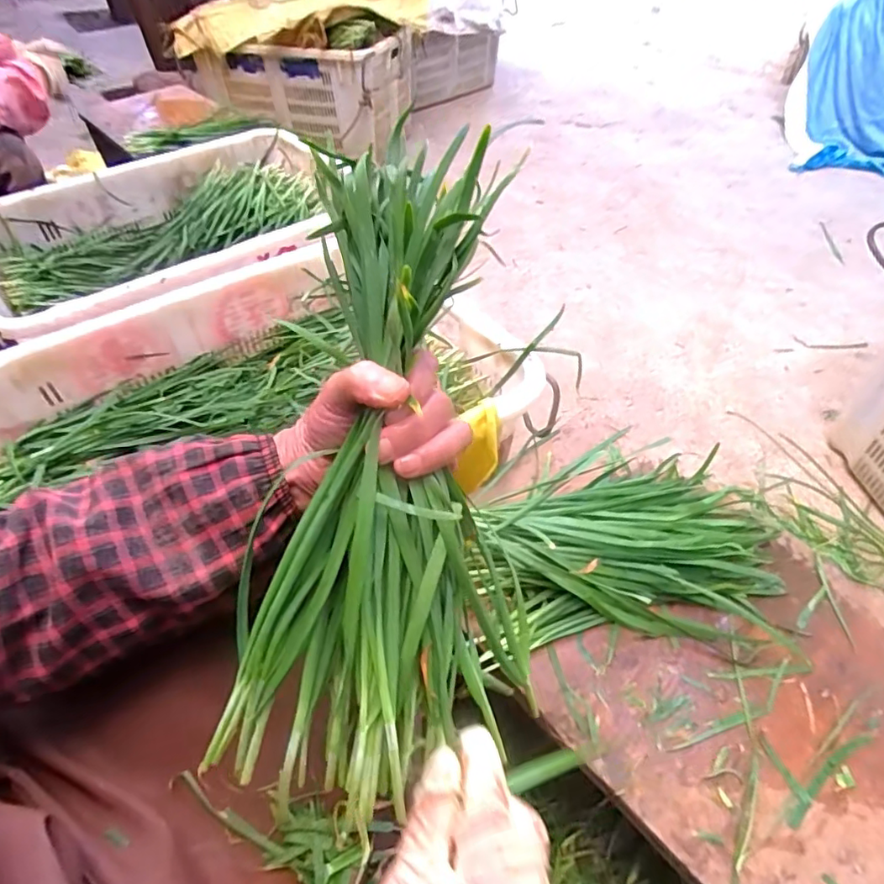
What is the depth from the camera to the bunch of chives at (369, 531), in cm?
33.2
